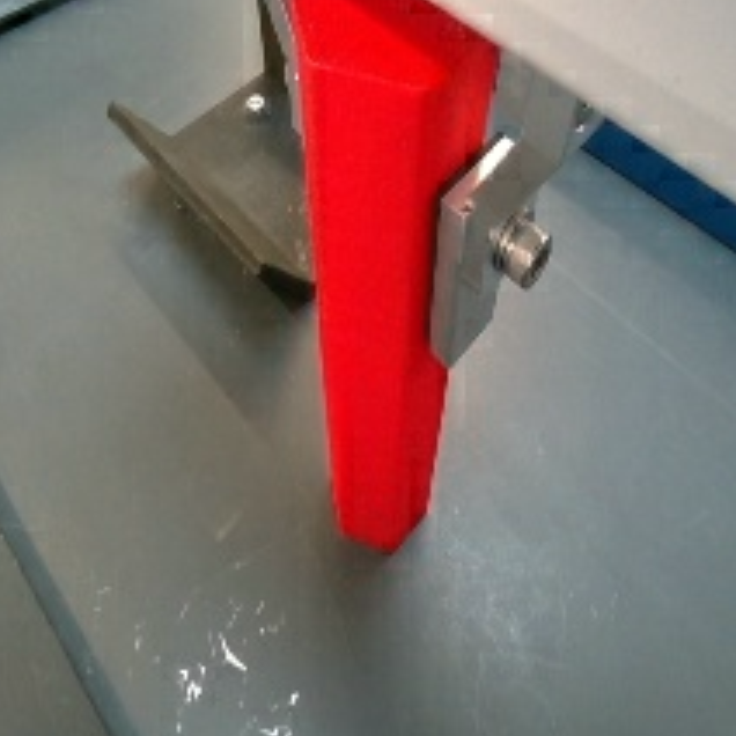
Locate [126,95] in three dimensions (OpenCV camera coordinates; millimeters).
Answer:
(-149, -126, 334)

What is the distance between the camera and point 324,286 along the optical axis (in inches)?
5.24

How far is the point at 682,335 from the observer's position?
0.26m

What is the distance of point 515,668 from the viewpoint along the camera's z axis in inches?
7.60

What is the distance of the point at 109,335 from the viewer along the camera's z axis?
0.25 metres

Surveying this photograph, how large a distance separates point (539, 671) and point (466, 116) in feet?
0.50

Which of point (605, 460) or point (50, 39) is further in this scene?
point (50, 39)

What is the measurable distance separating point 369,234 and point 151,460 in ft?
0.49

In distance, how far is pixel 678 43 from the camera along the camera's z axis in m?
0.06

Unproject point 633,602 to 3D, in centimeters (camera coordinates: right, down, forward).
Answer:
(10.1, 6.7, 20.4)

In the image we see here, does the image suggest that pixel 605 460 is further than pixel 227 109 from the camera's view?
No

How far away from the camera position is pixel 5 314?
0.849ft

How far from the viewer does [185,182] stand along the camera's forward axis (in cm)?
24.6

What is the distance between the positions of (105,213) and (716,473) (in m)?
0.31

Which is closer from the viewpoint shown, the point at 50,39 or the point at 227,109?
the point at 227,109

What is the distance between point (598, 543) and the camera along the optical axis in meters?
0.21

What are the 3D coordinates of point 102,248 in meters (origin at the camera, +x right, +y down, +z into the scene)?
(-0.136, -0.046, 0.278)

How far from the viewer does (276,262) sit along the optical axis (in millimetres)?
241

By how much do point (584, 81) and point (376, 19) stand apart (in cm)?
4.5

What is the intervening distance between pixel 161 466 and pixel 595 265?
0.22 metres

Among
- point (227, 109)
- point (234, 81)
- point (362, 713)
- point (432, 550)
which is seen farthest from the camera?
point (234, 81)

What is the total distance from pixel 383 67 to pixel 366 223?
1.03 inches

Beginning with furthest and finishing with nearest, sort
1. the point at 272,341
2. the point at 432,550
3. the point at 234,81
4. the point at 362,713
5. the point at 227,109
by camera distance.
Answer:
the point at 234,81
the point at 227,109
the point at 272,341
the point at 432,550
the point at 362,713
